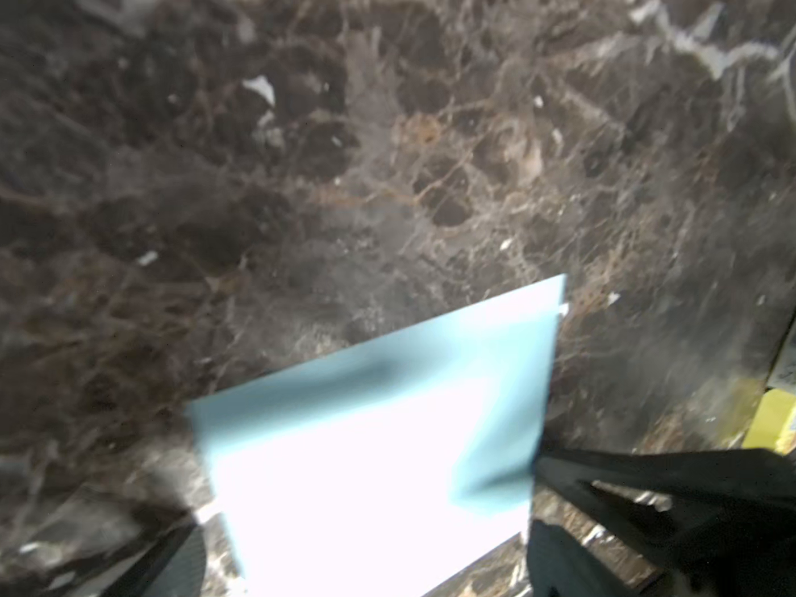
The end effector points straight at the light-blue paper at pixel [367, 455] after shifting 1 mm right and 4 mm up.
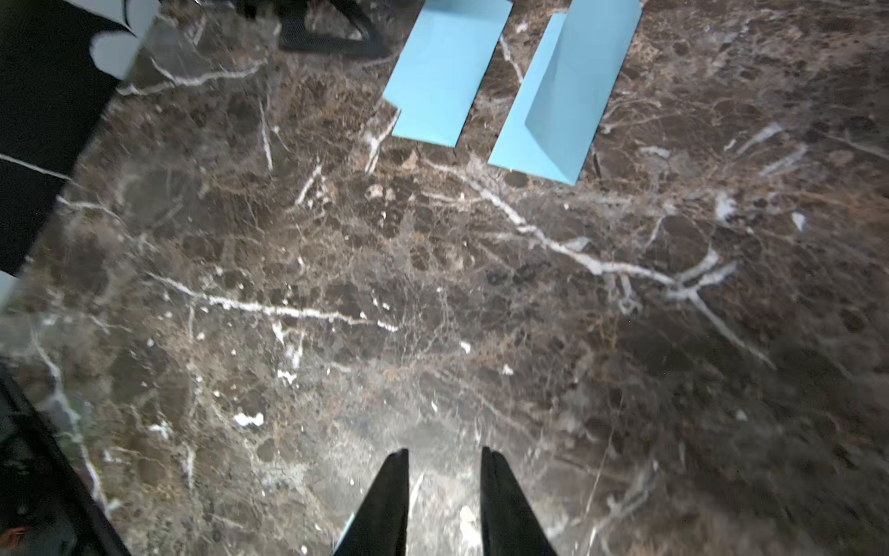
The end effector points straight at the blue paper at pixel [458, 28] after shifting 12 mm right and 150 mm up.
